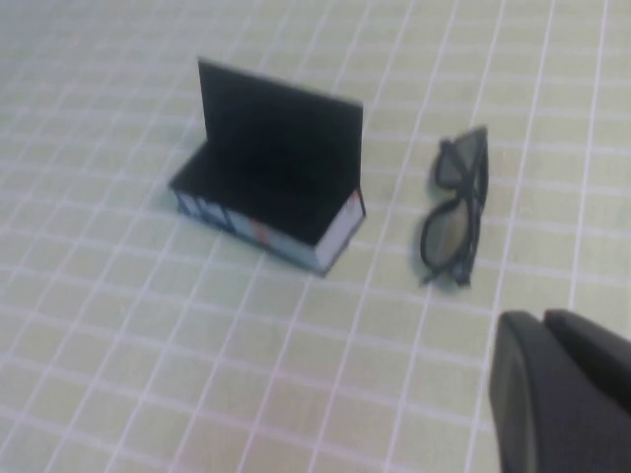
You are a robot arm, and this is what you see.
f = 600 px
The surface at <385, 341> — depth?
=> 44.1 centimeters.
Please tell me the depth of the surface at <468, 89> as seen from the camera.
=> 56.3 centimeters.
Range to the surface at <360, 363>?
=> 43.6 centimeters.
